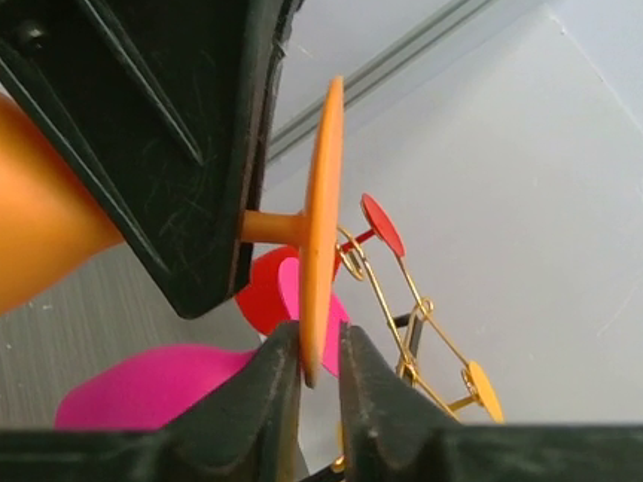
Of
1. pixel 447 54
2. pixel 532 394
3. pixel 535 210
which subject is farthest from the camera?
pixel 447 54

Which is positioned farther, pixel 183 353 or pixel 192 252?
pixel 183 353

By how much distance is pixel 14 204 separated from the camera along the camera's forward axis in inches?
5.15

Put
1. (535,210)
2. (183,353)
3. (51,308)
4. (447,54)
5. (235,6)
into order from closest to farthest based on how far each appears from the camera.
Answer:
1. (235,6)
2. (183,353)
3. (51,308)
4. (535,210)
5. (447,54)

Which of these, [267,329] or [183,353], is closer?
[183,353]

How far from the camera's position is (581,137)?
2.481 feet

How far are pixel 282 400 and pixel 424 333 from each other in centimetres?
71.5

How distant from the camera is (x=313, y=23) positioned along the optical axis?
2.614ft

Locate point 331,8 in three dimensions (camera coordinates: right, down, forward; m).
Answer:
(0.013, -0.309, 0.786)

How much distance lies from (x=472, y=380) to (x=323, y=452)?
0.975 feet

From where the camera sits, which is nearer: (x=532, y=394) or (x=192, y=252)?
(x=192, y=252)

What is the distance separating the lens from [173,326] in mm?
716

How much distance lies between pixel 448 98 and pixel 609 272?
0.34m

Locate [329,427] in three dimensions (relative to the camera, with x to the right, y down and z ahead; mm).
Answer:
(12, 263, 813)

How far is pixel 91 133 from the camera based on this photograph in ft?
0.45

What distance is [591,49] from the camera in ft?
2.56

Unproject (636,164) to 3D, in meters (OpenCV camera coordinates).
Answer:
(0.389, -0.094, 0.717)

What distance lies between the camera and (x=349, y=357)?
0.374 feet

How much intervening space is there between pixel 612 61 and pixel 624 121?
0.09 m

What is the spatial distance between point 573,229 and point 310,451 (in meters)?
0.46

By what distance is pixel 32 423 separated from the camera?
0.48 metres

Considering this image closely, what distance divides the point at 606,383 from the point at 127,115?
26.80 inches

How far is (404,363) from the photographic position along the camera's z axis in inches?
17.82
